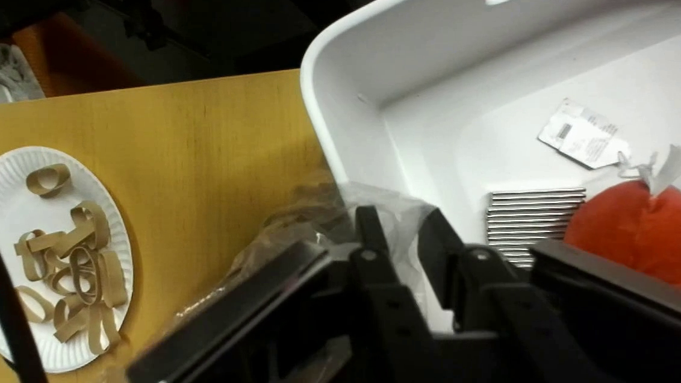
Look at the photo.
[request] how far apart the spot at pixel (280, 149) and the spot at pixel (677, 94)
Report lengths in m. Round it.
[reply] 0.29 metres.
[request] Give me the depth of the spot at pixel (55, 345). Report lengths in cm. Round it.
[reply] 44 centimetres.
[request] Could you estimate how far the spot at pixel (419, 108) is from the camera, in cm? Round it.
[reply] 34 centimetres.
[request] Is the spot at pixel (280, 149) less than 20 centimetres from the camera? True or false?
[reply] False.
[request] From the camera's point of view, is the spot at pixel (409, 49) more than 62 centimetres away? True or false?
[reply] False.
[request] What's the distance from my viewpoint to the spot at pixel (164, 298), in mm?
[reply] 410 millimetres.
